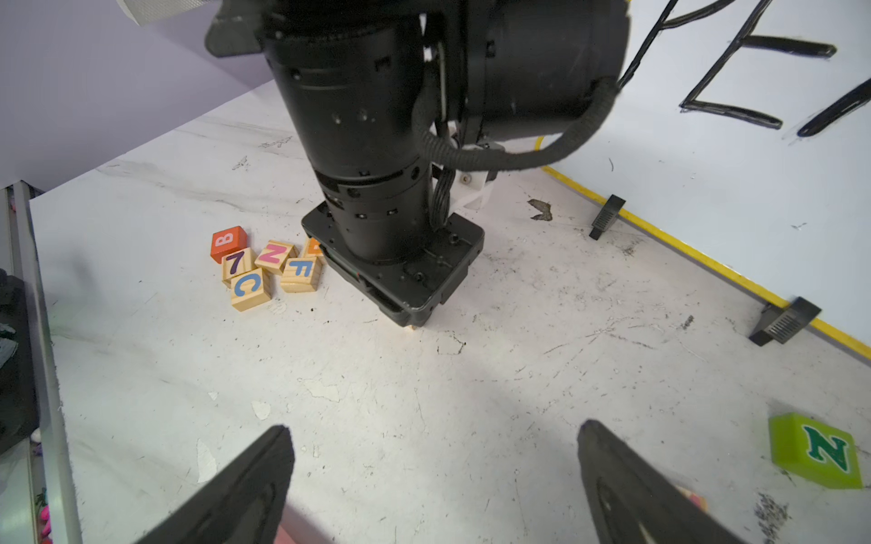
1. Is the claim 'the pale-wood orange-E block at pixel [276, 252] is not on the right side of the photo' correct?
Yes
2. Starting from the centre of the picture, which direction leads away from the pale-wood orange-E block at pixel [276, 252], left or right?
Right
